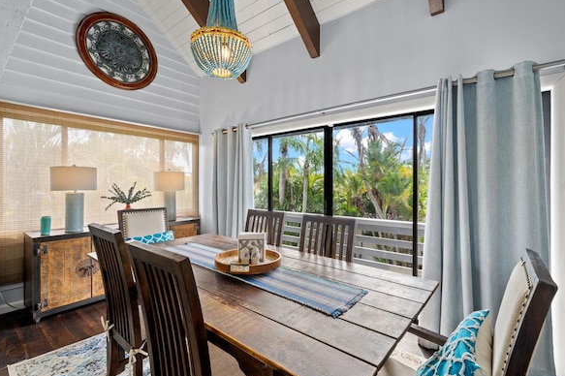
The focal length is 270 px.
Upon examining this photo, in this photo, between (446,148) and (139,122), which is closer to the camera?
(446,148)

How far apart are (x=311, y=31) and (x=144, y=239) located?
2704 mm

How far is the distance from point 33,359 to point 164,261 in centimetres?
216

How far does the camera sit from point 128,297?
55.4 inches

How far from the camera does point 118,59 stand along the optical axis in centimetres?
357

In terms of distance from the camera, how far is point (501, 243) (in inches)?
76.3

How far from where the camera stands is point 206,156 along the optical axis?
443 centimetres

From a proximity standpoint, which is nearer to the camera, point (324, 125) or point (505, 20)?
point (505, 20)

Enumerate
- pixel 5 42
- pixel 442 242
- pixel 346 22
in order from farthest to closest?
pixel 346 22 → pixel 442 242 → pixel 5 42

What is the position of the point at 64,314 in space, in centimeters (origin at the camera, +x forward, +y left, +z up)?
(282, 223, -129)

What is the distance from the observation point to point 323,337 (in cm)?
102

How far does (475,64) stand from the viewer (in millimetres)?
2129

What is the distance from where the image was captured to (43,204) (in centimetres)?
306

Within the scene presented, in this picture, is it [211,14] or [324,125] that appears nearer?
[211,14]

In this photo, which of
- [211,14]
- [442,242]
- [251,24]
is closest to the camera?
[211,14]

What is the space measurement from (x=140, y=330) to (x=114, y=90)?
327 centimetres

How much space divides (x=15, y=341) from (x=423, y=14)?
14.8ft

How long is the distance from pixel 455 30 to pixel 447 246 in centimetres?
176

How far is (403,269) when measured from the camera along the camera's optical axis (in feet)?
8.94

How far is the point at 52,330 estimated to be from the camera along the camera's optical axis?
252 cm

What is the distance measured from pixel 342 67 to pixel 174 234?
303 cm

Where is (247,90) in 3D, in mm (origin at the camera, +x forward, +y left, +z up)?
(3797, 485, 1359)

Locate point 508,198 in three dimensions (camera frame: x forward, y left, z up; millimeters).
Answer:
(1928, -1608, -72)
